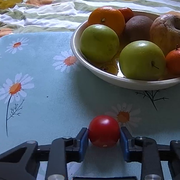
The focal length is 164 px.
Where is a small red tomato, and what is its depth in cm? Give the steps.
Location: (104, 130)
Opposite edges: (104, 115), (104, 147)
Apparent size = 147 - 115 = 32 px
Real size: about 3.0 cm
Depth = focal length * real size / apparent size = 164 * 3.0 / 32 = 15.4 cm
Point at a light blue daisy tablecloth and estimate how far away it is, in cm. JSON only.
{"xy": [30, 100], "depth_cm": 20.5}
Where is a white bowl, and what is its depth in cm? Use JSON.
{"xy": [150, 84], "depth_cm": 16.8}
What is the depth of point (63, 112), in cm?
19.2
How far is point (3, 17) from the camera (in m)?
0.827
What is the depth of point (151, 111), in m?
0.188
